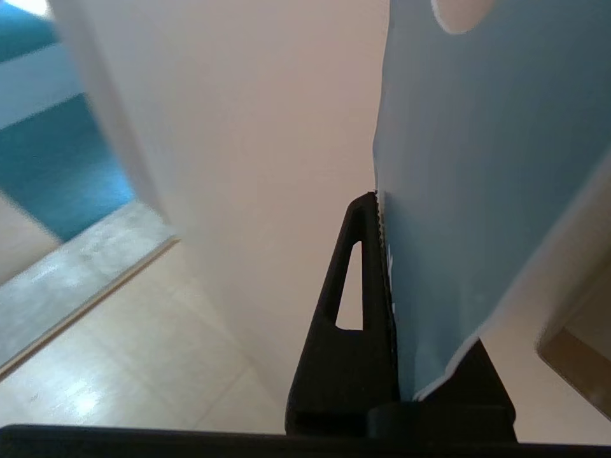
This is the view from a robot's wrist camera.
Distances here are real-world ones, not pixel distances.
1. Give an estimate of the distance between the spot at pixel (256,100) and the spot at pixel (216,318). A rough figure will do. Use a full sentence.
The segment joining the spot at pixel (256,100) and the spot at pixel (216,318) has a length of 91 centimetres.
2. Tell me how far into the scene the spot at pixel (528,381) sits, measured from the camera. A rough figure will do. Use a full sentence.
From the lens, the spot at pixel (528,381) is about 17 centimetres away.
3. Please give distance of the spot at pixel (528,381) from the spot at pixel (100,91). A rough figure will do. Use a full sentence.
The distance separating the spot at pixel (528,381) and the spot at pixel (100,91) is roughly 108 centimetres.
4. Roughly how far is the spot at pixel (20,131) from the spot at pixel (270,420) in the actual scene? A rough figure will do. Use a full sentence.
The spot at pixel (270,420) lies at a distance from the spot at pixel (20,131) of about 150 centimetres.
5. Find which of the spot at pixel (100,91) and the spot at pixel (20,131) lies farther from the camera. Use a full sentence.
Looking at the spot at pixel (100,91) and the spot at pixel (20,131), the one further back is the spot at pixel (20,131).
